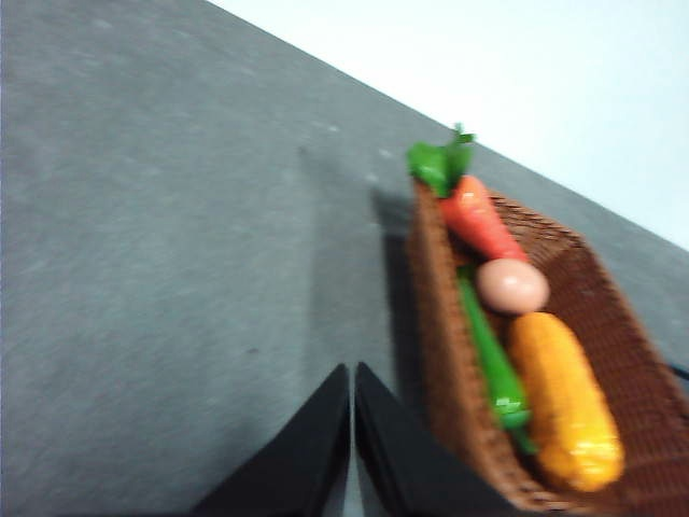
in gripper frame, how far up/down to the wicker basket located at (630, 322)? down by 11.0 centimetres
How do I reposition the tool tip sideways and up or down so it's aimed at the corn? right by 12.1 centimetres, down by 10.4 centimetres
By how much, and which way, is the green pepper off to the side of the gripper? right by 8.4 centimetres
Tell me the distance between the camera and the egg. 37.3 centimetres
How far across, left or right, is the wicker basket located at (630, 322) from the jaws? right by 21.5 centimetres
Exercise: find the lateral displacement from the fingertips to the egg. right by 12.1 centimetres
